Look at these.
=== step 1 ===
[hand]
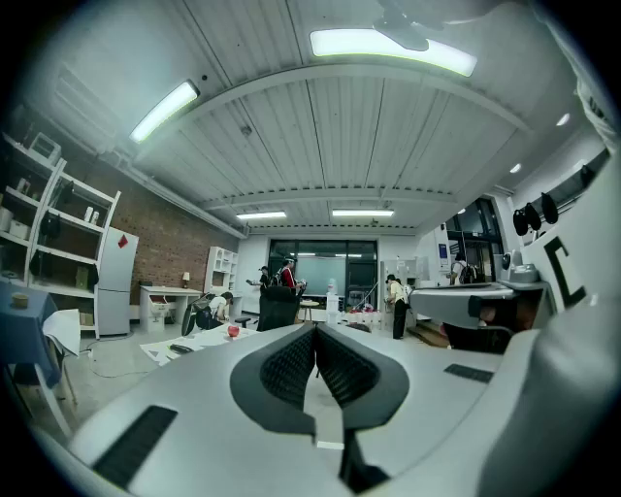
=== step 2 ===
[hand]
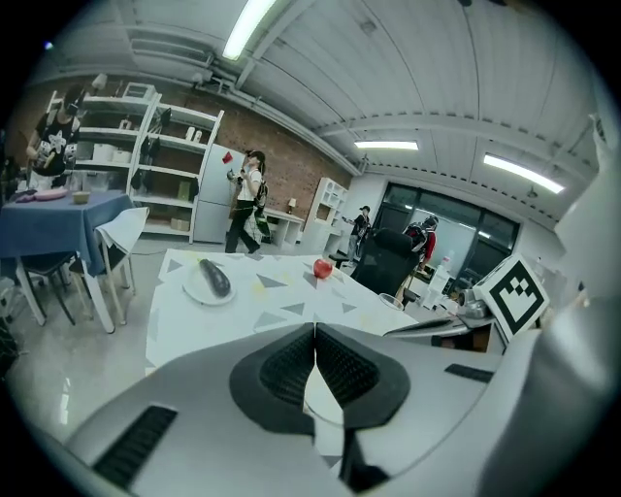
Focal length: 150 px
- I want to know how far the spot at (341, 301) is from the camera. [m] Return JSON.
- {"value_m": 0.48}
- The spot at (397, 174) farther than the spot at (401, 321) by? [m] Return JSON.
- {"value_m": 2.79}
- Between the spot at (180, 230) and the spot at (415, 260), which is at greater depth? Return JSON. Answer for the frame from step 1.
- {"value": "spot at (415, 260)"}
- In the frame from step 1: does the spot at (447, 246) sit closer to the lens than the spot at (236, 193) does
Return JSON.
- {"value": false}
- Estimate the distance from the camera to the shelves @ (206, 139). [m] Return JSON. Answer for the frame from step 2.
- {"value_m": 1.79}
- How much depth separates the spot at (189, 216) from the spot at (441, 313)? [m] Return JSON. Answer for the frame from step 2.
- {"value_m": 0.43}
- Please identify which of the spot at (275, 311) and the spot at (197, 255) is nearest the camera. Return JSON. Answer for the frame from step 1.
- {"value": "spot at (275, 311)"}
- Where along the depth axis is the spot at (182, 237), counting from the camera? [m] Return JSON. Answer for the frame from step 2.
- {"value_m": 1.93}
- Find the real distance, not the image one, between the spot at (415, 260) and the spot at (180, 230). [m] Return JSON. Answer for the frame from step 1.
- {"value_m": 5.84}
